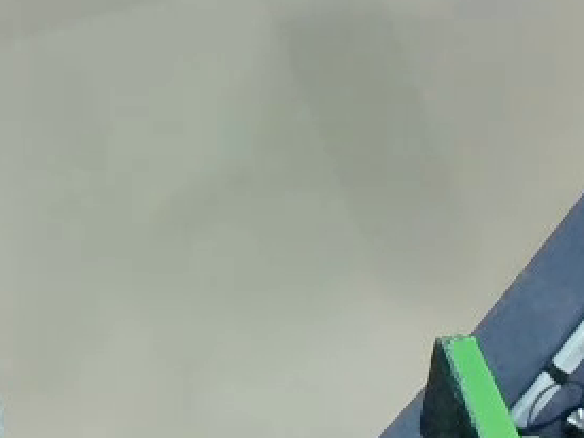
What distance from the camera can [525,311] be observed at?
1.532m

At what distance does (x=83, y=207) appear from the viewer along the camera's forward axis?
354 mm

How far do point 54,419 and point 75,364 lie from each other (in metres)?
0.037

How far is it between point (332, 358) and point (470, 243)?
96mm

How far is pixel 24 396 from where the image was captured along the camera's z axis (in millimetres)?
379

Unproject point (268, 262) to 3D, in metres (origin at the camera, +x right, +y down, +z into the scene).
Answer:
(-0.011, 0.022, 0.384)

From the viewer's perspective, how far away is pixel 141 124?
347mm

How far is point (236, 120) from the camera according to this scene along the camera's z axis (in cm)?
35.7

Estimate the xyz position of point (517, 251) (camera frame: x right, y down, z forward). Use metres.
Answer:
(0.126, 0.019, 0.415)

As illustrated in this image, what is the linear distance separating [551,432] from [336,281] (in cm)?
144.5

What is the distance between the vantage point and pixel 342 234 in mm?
388

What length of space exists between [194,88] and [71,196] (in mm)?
78

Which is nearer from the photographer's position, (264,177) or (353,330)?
(264,177)

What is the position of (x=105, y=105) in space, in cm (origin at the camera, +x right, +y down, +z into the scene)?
(-8.5, -5.2, 34.1)

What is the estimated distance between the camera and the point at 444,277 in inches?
16.16

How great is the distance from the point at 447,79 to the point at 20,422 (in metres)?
0.285

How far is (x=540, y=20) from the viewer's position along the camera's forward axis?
375 mm

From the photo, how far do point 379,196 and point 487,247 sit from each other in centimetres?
7.3

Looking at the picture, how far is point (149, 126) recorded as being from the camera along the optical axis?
0.348 m

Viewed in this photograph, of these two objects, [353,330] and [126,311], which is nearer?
[126,311]
